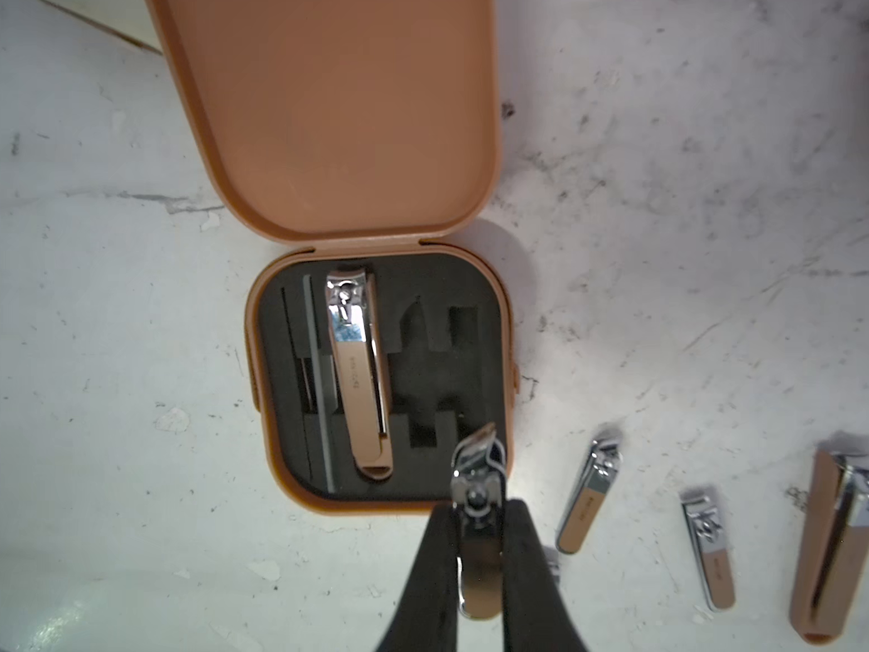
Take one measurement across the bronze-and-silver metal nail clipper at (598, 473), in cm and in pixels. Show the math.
True span ≈ 5.9 cm
Opposite edges: (567, 553), (616, 428)
Span in the image = √((616 − 567)² + (553 − 428)²) = 134 px
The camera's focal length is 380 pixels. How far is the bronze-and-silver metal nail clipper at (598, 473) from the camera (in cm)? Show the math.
Distance from the camera = focal length × true span ÷ span in the image = 380 × 5.9 ÷ 134 = 16.7 cm
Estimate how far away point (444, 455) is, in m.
0.160
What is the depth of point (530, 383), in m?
0.168
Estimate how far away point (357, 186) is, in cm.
13.8
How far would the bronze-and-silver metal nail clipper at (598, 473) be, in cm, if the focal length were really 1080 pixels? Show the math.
Distance from the camera = focal length × true span ÷ span in the image = 1080 × 5.9 ÷ 134 = 47.6 cm
